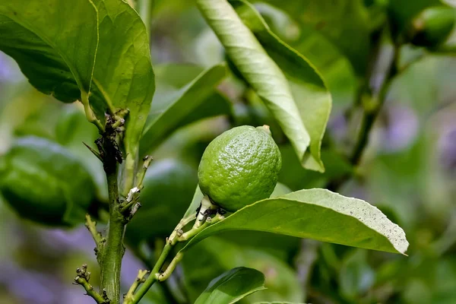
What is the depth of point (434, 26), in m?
0.89
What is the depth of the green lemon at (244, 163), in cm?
70.3
